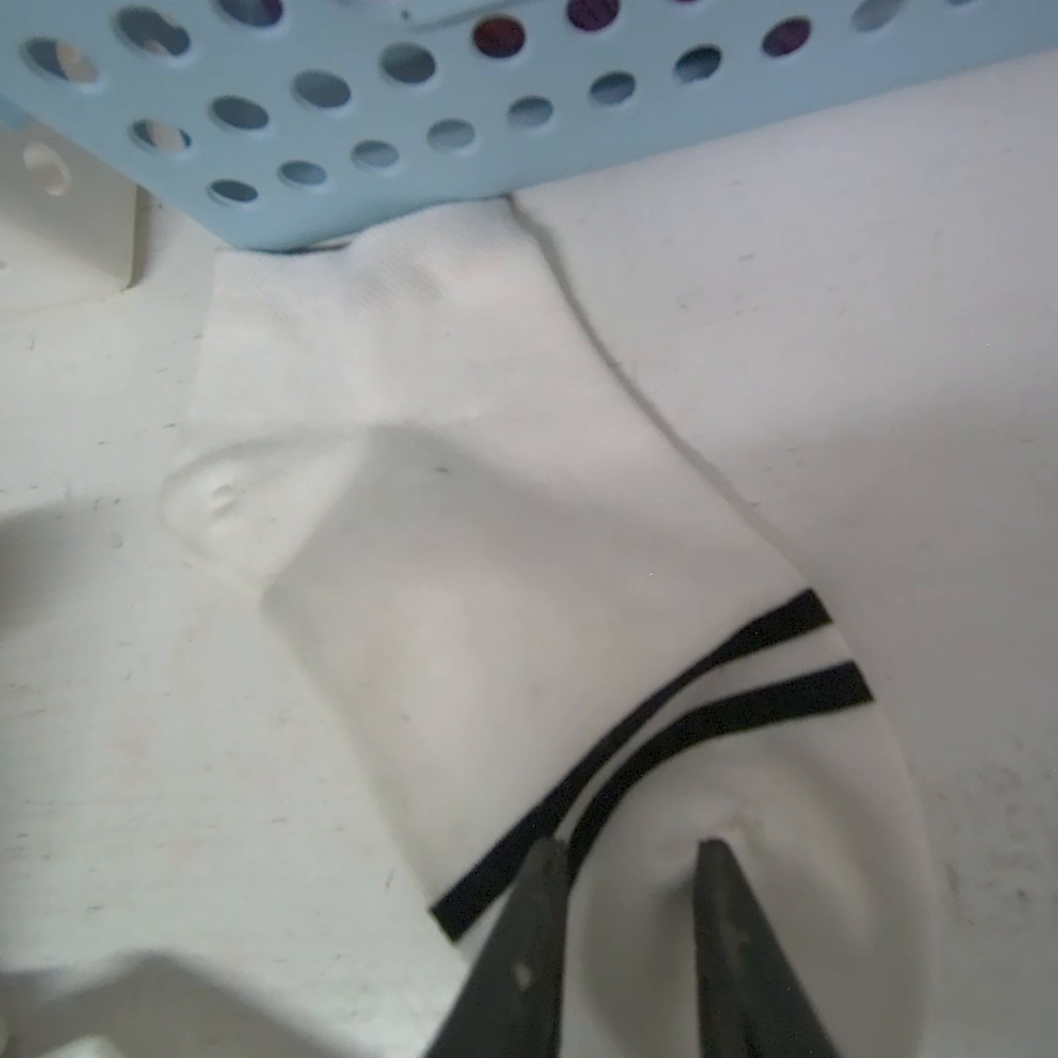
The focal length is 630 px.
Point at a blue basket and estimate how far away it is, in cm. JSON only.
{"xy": [304, 106], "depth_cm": 10.1}
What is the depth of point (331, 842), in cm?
12.2
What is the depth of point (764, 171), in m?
0.125
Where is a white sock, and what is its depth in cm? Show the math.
Position in the image: (410, 573)
Edges: (375, 792), (757, 534)
Apparent size = √((757 - 375)² + (792 - 534)²) = 461 px
Real size ≈ 8.6 cm
Depth = focal length · real size / apparent size = 630 · 8.6 / 461 = 11.8 cm
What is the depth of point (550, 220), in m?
0.129
